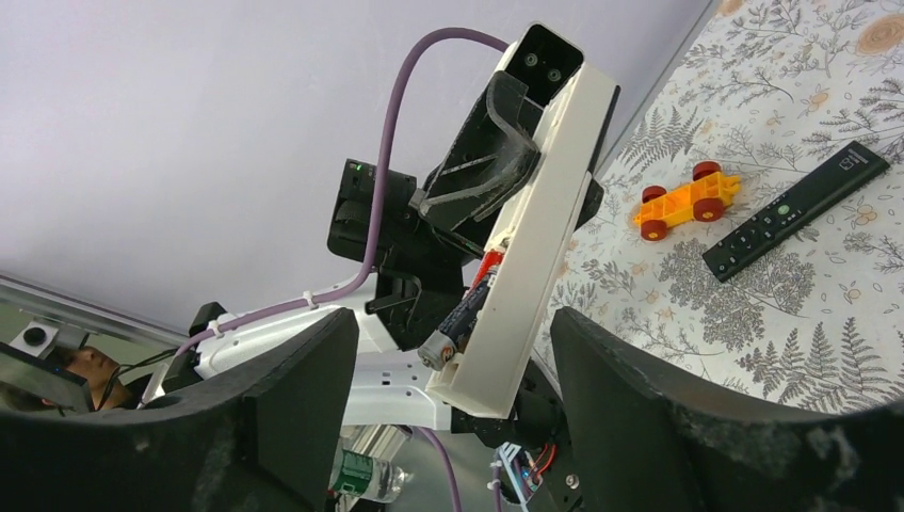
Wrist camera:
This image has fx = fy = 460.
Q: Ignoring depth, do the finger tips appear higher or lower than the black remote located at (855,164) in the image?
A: In the image, the finger tips appear lower than the black remote located at (855,164).
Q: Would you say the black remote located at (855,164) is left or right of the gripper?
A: Right for the black remote located at (855,164).
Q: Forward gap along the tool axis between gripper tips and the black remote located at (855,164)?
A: About 0.214m.
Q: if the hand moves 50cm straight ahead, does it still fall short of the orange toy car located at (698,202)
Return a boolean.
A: False
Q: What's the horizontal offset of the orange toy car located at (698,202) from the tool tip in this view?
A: It comes to 0.246m to the right.
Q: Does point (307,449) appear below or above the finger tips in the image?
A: In the image, point (307,449) is below the finger tips.
